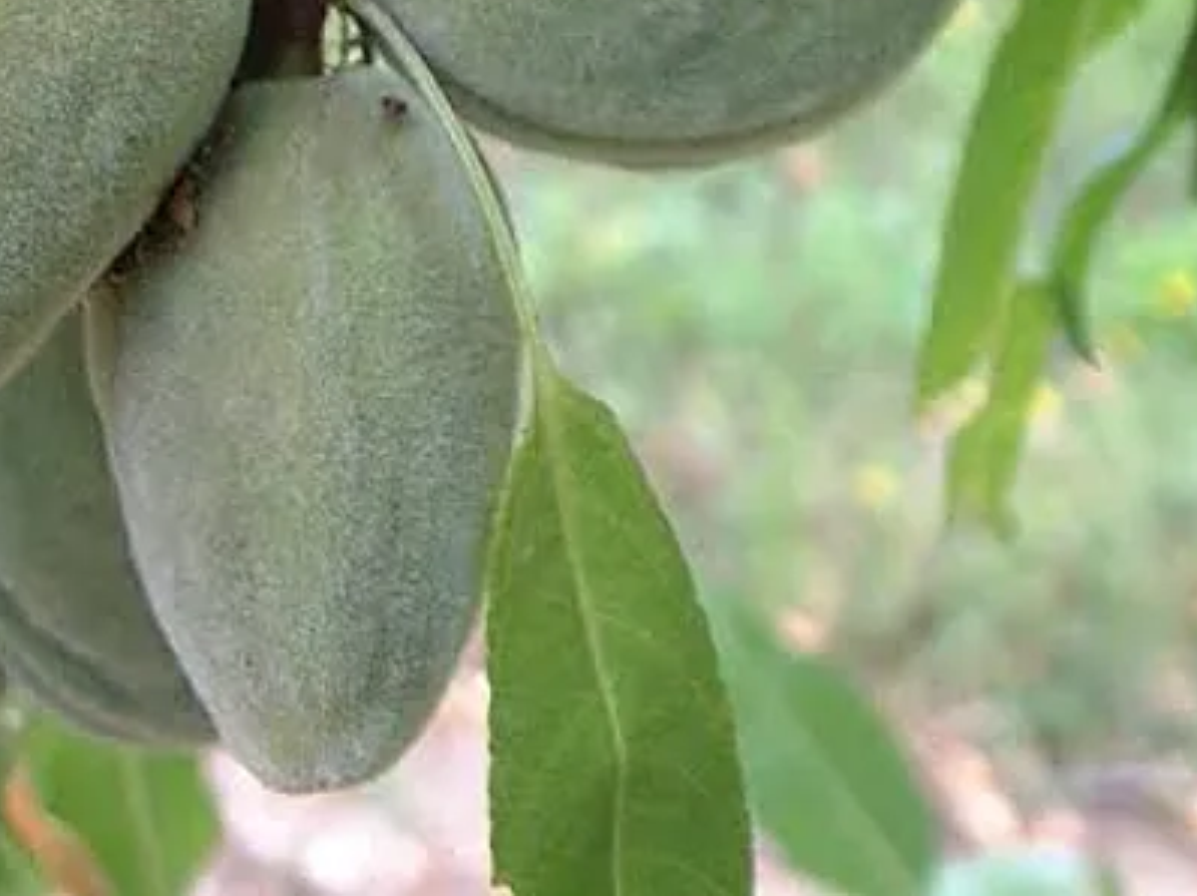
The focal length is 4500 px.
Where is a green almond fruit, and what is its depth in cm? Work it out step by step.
Position in the image: (317, 422)
Edge pixels: (305, 789), (335, 73)
Size in the image = sqrt((335 - 305)^2 + (789 - 73)^2) = 717 px
Actual size: about 4.0 cm
Distance from the camera = focal length * actual size / size in the image = 4500 * 4.0 / 717 = 25.1 cm
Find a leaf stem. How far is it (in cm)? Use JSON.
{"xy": [467, 163], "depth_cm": 25.6}
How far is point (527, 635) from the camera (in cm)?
25.6
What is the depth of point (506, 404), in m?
0.26
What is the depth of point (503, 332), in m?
0.26
